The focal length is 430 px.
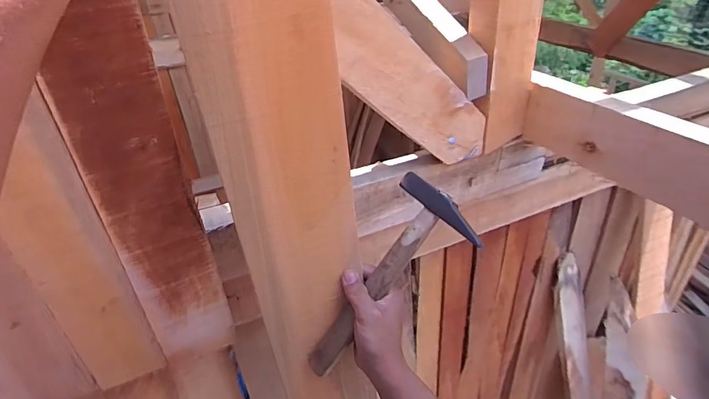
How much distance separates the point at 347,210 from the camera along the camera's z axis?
0.435 m

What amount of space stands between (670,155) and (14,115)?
557 mm

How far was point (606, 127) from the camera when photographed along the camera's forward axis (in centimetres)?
50.3

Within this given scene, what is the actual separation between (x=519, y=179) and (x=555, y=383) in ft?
2.203

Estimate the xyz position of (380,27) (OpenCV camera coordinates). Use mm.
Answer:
(28, -182, 452)

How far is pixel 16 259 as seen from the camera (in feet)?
1.301

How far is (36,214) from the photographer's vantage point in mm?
384

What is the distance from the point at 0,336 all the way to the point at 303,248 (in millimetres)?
306

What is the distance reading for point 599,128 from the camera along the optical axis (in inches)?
20.23

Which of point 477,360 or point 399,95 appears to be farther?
point 477,360

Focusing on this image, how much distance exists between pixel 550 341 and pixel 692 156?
73.4cm

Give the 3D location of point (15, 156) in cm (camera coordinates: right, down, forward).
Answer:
(-28.3, -3.6, 35.7)

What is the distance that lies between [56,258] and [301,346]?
269 mm

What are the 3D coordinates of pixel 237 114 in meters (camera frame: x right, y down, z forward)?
(-0.096, -0.070, 0.352)

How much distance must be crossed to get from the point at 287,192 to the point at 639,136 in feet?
1.263

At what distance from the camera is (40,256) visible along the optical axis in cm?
40.5

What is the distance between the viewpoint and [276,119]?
36.6cm

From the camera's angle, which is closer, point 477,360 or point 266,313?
point 266,313

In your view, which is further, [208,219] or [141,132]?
[208,219]

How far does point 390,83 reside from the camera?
49.4 cm

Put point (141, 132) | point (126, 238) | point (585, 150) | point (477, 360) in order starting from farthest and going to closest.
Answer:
point (477, 360) → point (585, 150) → point (126, 238) → point (141, 132)

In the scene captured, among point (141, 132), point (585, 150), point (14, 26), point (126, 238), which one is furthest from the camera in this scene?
point (585, 150)

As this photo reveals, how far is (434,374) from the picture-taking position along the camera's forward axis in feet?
3.017
